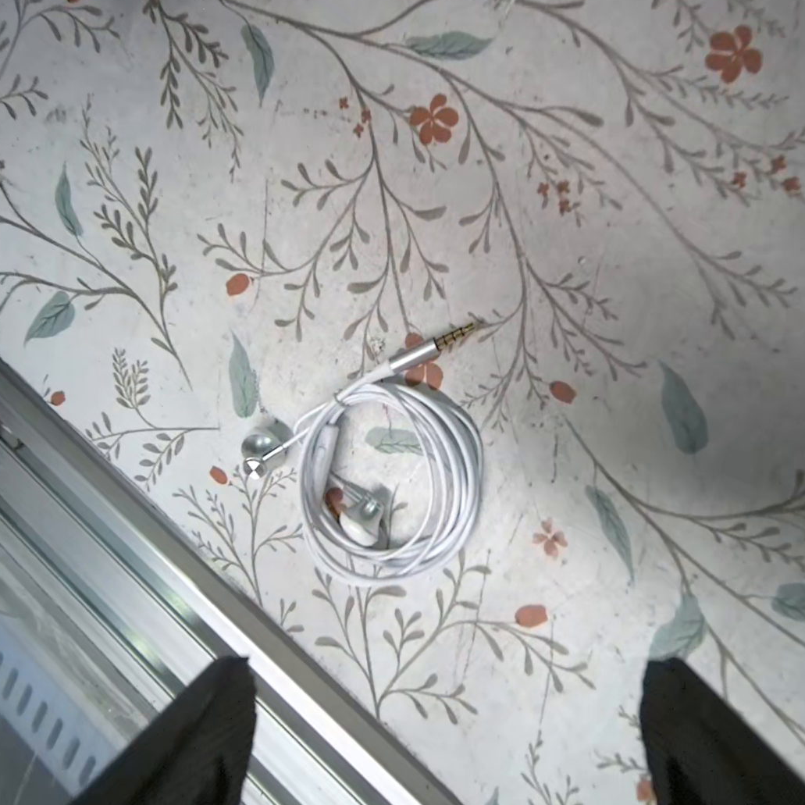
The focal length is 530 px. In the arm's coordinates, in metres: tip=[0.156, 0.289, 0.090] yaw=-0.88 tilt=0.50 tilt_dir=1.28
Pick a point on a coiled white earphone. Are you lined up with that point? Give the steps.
Coiled white earphone: pixel (400, 478)
Where the gripper would land: (531, 533)
Error right in the image ≈ -0.048 m
Error up in the image ≈ 0.015 m
Image right, in the arm's axes = (cos(yaw), sin(yaw)) = (cos(-0.88), sin(-0.88)) = (0.637, -0.771)
Image up, in the arm's axes = (-sin(yaw), cos(yaw)) = (0.771, 0.637)
Move = error right · image right + error up · image up = -0.048 · (0.637, -0.771) + 0.015 · (0.771, 0.637) = (-0.019, 0.047) m
Target = tip + move = (0.156, 0.289) + (-0.019, 0.047) = (0.137, 0.336) m
Length of the move = √((-0.019)² + 0.047²) = 0.051 m
Lined up (within 0.02 m)? 0.051 ≥ 0.02, so no
